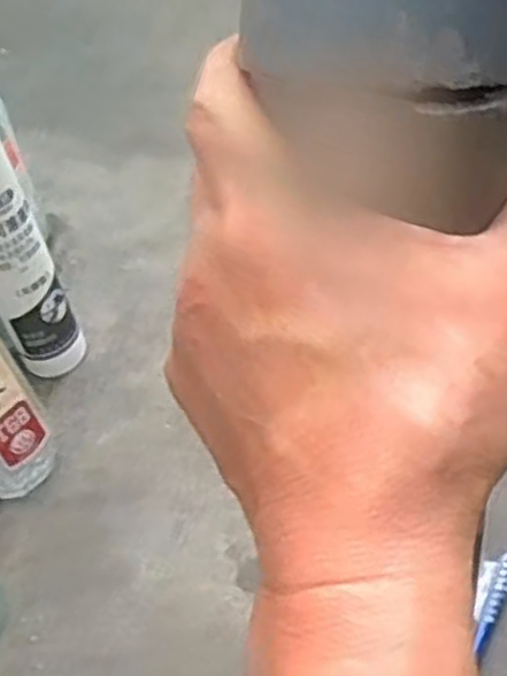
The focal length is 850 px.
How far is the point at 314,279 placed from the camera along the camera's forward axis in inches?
7.43

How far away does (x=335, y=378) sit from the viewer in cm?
18.7

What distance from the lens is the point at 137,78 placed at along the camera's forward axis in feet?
3.67

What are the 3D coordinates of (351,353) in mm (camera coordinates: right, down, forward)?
(22, 3, 186)

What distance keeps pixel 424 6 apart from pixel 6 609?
22.68 inches

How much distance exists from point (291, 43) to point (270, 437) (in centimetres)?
9.0

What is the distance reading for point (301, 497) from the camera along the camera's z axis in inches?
7.44

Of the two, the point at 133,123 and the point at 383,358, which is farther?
the point at 133,123

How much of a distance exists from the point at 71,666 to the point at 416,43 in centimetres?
54.4

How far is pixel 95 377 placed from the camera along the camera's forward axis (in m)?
0.78

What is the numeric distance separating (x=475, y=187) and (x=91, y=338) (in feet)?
2.10

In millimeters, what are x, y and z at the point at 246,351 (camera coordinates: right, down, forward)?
(-1, 3, 196)

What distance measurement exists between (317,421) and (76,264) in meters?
0.72

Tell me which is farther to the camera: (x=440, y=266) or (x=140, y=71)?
(x=140, y=71)

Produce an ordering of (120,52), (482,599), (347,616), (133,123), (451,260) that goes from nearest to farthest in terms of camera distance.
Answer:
(347,616) → (451,260) → (482,599) → (133,123) → (120,52)

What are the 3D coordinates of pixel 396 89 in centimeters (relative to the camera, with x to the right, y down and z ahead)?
(3.1, -5.5, 18.2)

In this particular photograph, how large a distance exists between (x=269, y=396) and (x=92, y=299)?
670mm

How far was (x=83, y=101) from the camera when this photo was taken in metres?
1.09

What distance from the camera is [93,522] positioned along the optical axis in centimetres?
67.9

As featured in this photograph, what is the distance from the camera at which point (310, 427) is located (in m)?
0.19

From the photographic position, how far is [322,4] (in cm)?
18.1

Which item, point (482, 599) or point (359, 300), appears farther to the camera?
point (482, 599)

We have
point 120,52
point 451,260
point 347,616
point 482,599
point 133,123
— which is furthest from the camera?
point 120,52
